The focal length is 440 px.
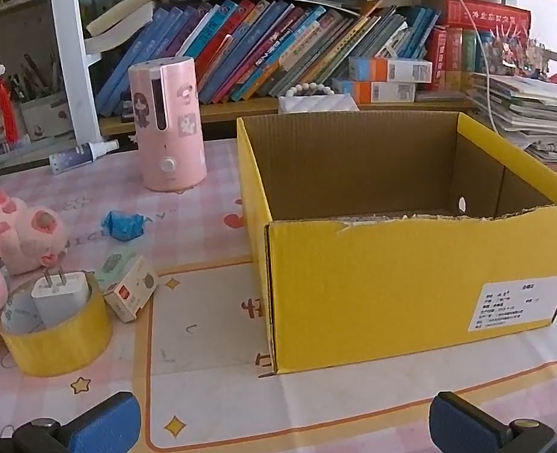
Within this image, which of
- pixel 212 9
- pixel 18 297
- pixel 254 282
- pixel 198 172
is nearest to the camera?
pixel 18 297

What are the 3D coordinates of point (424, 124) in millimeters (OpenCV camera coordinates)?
(155, -113, 458)

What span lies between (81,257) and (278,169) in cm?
22.9

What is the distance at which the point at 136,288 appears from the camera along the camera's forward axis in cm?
36.6

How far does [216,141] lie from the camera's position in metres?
0.749

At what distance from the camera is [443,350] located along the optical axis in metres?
0.317

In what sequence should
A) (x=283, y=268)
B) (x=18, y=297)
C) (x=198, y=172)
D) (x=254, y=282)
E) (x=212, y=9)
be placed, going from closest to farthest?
(x=283, y=268), (x=18, y=297), (x=254, y=282), (x=198, y=172), (x=212, y=9)

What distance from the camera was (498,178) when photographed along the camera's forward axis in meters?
0.398

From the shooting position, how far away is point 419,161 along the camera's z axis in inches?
18.84

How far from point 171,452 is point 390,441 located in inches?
5.45

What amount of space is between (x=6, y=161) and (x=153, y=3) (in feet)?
1.353

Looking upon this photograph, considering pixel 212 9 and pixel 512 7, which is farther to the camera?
pixel 512 7

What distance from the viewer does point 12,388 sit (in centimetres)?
29.2

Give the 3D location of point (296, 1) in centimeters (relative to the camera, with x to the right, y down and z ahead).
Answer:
(3.1, -41.3, 74.7)

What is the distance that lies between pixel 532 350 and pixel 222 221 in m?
0.344

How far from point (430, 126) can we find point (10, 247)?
17.87 inches

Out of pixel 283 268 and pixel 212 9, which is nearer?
pixel 283 268

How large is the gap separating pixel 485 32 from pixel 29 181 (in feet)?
3.067

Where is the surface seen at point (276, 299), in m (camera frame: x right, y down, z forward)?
(-0.001, 0.044, 0.269)

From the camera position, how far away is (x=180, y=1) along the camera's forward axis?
2.420 feet

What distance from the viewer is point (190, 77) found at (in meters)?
0.533

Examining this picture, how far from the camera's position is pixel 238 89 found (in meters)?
0.814
